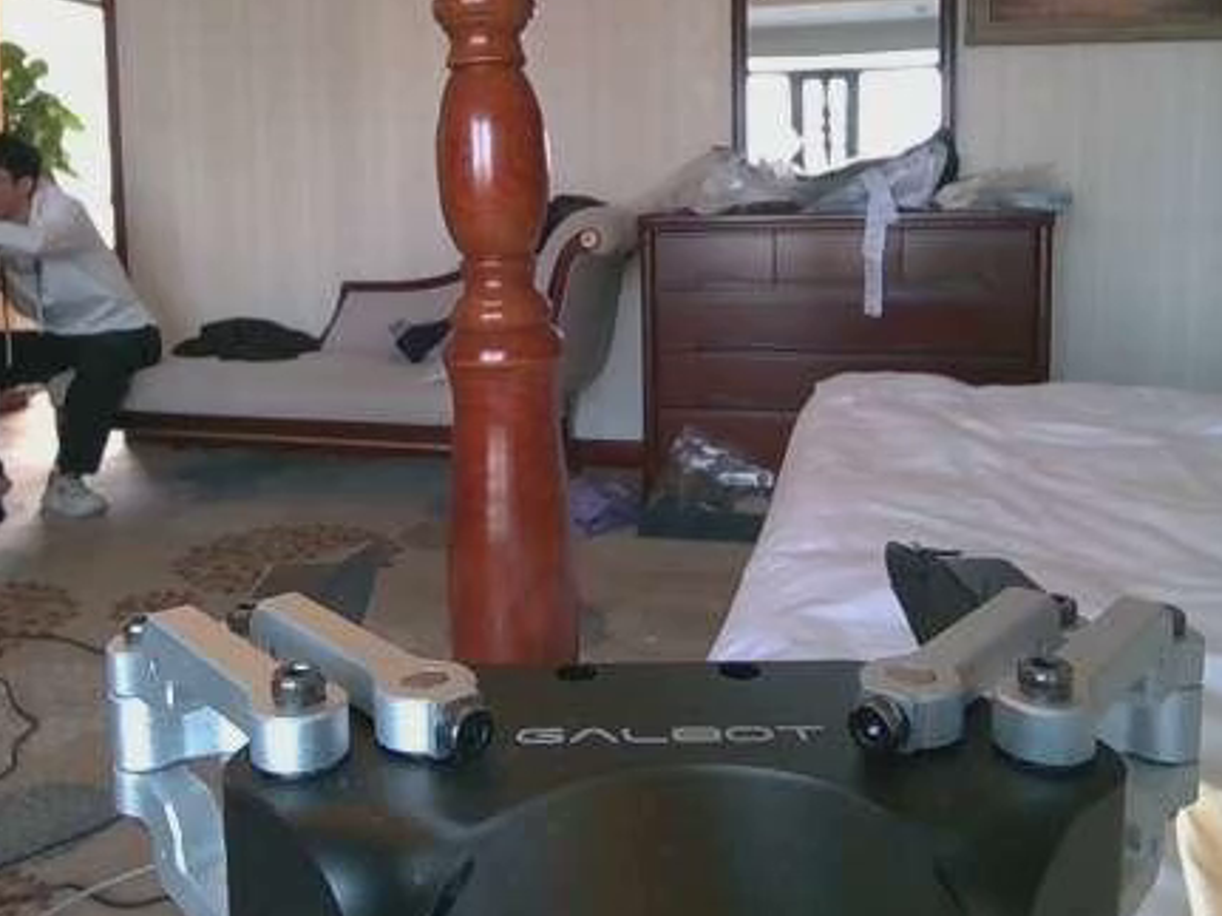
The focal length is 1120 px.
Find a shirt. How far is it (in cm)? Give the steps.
Pixel: (63, 273)
Edges: (12, 301), (102, 242)
Size in pixels = √((102 − 12)² + (301 − 242)²) = 108 px
Real size ≈ 32.6 cm
Distance from the camera = focal length × real size ÷ size in pixels = 1120 × 32.6 ÷ 108 = 338.1 cm
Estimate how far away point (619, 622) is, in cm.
247.0
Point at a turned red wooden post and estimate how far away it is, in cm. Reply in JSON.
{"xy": [508, 520], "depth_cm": 79.3}
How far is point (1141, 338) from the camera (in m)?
3.494
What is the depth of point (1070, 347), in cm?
355.0
